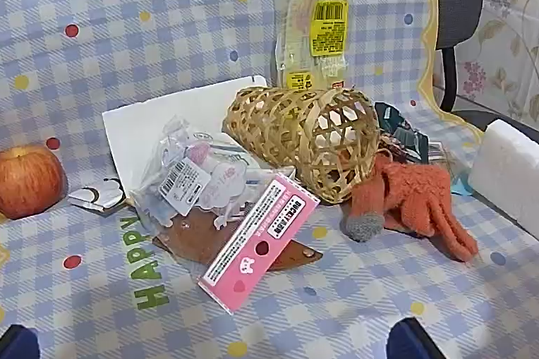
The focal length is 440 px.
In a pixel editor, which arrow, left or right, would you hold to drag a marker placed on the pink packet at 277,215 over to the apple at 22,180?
Left.
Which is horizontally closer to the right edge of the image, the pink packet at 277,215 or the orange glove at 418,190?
The orange glove.
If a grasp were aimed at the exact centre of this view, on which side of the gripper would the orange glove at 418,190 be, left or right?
Right.
